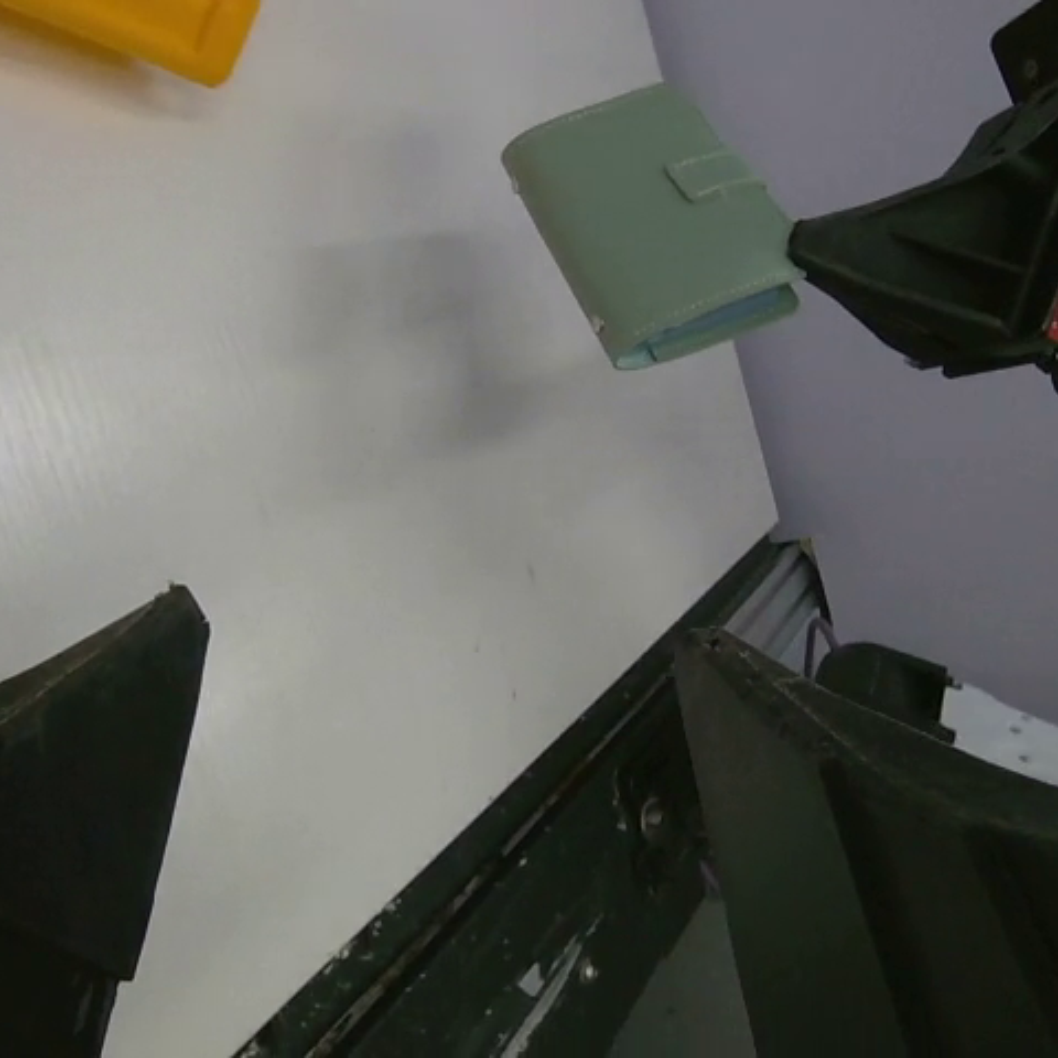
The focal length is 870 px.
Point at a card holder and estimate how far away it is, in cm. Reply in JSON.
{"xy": [649, 221], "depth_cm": 31.0}
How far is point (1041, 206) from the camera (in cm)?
29.7
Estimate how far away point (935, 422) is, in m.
0.711
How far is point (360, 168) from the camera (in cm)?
39.9
